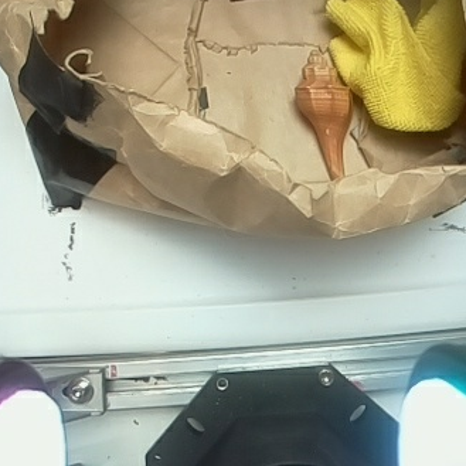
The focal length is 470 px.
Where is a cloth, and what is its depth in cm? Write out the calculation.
Pixel: (401, 55)
Opposite edges: (329, 50), (463, 58)
Size in pixels = √((463 − 329)² + (58 − 50)²) = 134 px
Actual size ≈ 7.6 cm
Distance = focal length × actual size / size in pixels = 470 × 7.6 / 134 = 26.7 cm
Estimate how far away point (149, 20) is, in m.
0.285
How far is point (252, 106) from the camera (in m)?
0.283
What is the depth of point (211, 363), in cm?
27.7
